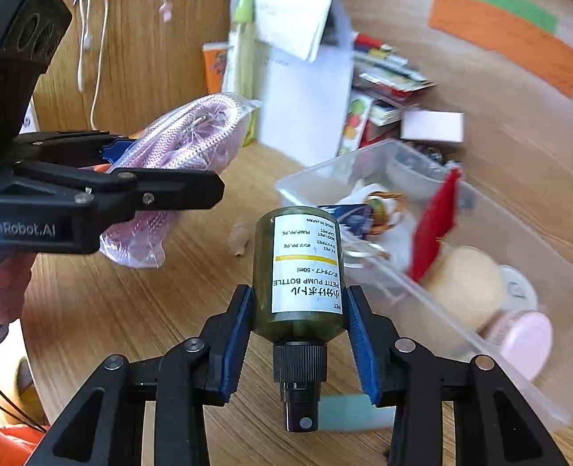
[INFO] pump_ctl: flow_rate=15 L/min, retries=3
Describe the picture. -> A black gripper holds a dark bottle upside down over a wooden table, beside a clear bin of assorted items and another black gripper holding something wrapped.
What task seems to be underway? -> Picking up and moving items
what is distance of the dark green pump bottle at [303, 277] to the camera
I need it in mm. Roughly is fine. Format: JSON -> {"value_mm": 93}
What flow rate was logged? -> The logged flow rate was 15 L/min.
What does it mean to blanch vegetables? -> Boil briefly, then chill in ice water
